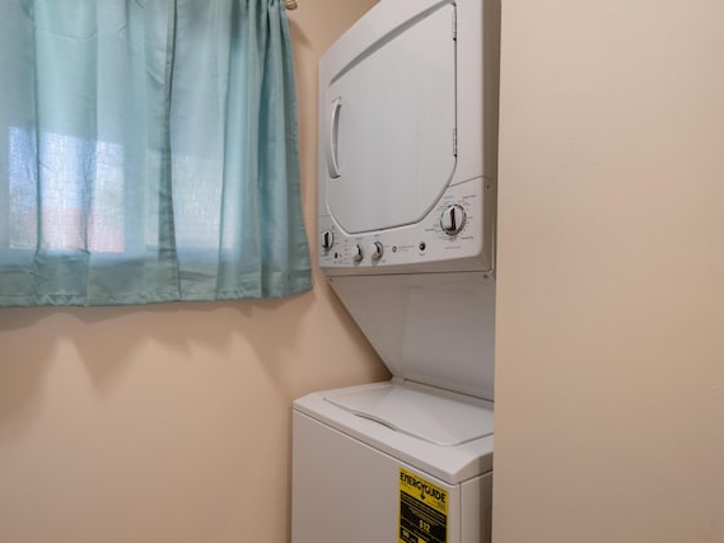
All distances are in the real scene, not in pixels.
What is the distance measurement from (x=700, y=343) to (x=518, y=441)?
343mm

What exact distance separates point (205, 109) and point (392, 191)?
691mm

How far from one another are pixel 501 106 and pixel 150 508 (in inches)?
61.4

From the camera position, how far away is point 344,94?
146 centimetres

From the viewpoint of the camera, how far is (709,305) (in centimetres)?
54

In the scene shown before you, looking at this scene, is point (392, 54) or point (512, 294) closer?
point (512, 294)

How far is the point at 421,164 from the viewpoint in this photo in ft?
3.74

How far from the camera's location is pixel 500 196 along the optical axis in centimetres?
81

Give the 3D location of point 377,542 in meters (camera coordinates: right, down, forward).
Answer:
(0.04, 0.70, 1.07)

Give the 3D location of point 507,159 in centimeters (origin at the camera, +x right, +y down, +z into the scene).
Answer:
(28, -21, 80)

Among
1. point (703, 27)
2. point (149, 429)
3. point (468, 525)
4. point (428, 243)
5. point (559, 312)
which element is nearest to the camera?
point (703, 27)

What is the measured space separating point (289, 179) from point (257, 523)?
51.1 inches

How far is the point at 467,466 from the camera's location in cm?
92

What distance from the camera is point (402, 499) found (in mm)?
996

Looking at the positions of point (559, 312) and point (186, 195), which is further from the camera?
point (186, 195)

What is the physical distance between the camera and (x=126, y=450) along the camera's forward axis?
1300 mm

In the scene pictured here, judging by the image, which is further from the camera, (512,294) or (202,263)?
(202,263)

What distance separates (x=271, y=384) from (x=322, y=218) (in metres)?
0.67

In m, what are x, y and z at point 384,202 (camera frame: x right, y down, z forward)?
(0.07, -0.21, 1.27)

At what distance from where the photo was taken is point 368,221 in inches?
52.6

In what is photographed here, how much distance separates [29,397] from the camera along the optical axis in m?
1.16

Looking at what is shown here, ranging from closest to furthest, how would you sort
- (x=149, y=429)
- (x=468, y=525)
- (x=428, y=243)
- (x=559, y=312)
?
(x=559, y=312)
(x=468, y=525)
(x=428, y=243)
(x=149, y=429)

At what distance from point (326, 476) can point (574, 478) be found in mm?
812
